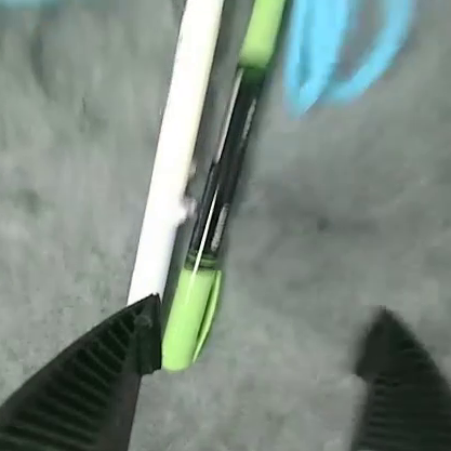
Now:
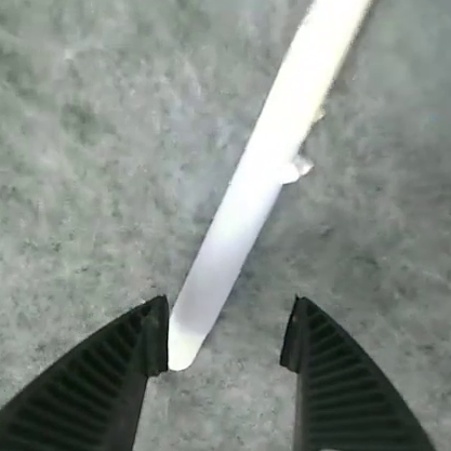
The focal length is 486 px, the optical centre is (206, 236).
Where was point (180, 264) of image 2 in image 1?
[119, 291]
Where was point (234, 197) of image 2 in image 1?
[144, 238]
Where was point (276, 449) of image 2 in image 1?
[223, 427]
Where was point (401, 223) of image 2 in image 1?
[275, 237]
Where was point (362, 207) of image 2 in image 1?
[242, 229]
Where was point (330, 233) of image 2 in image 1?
[224, 252]
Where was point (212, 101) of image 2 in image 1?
[119, 174]
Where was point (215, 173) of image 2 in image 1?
[131, 223]
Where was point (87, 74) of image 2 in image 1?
[29, 171]
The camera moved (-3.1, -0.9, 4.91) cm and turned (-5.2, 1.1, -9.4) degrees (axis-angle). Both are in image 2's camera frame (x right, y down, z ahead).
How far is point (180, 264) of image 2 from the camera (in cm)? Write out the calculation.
Match in image 1: (119, 291)
Lens distortion: small
Corrected for the turn = (119, 291) rotated by (5.2, -1.1, 9.4) degrees = (106, 231)
Parallax in x = 106 - 180 = -74 px
Pixels from centre = 106 - 206 = -100 px
Depth = (focal length · move right - pixels from centre · move ahead) / parallax = (486 · (-3.1) - (-100) · 4.91) / (-74) = (-1506.6 - (-491)) / (-74) = -1015.6 / (-74) = 13.7 cm
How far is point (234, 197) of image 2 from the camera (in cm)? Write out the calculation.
Match in image 1: (144, 238)
Lens distortion: small
Corrected for the turn = (144, 238) rotated by (5.2, -1.1, 9.4) degrees = (138, 183)
Parallax in x = 138 - 234 = -96 px
Pixels from centre = 138 - 206 = -68 px
Depth = (focal length · move right - pixels from centre · move ahead) / parallax = (486 · (-3.1) - (-68) · 4.91) / (-96) = (-1506.6 - (-333.88)) / (-96) = -1172.72 / (-96) = 12.2 cm
